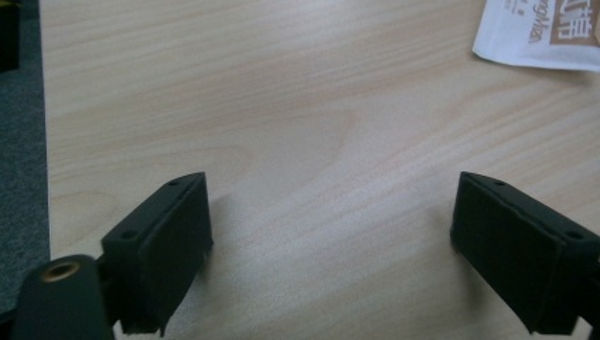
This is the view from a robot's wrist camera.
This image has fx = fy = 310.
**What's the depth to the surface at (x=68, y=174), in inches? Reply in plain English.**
The camera's distance to the surface at (x=68, y=174) comes out to 4.9 inches.

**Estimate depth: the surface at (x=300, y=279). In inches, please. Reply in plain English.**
The distance between the lens and the surface at (x=300, y=279) is 4.4 inches.

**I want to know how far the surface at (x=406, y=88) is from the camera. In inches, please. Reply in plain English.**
The depth of the surface at (x=406, y=88) is 5.5 inches.

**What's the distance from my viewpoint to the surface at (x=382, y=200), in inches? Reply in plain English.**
The surface at (x=382, y=200) is at a depth of 4.8 inches.

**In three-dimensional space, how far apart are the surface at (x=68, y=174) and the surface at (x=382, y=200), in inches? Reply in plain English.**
Going straight from the surface at (x=68, y=174) to the surface at (x=382, y=200) covers 5.0 inches.

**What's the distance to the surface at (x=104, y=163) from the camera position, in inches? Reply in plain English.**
The surface at (x=104, y=163) sits 5.0 inches from the camera.

